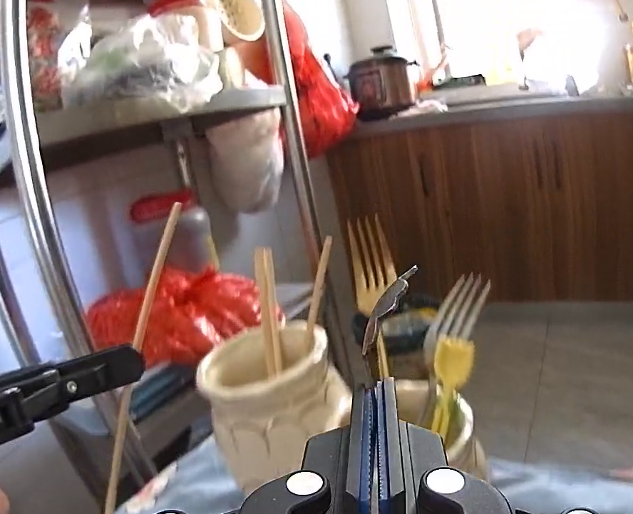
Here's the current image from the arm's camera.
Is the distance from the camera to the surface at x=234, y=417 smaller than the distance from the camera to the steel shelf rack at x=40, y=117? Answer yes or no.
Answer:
yes
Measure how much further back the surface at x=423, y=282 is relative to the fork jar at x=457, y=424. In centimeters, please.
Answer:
141.4 cm
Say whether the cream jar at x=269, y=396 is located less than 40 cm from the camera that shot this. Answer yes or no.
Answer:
yes
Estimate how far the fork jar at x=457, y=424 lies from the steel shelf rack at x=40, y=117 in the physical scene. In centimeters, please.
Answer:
52.5 cm
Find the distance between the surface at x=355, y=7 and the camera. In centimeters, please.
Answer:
180.2 cm
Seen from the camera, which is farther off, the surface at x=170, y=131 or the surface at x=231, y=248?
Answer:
the surface at x=231, y=248
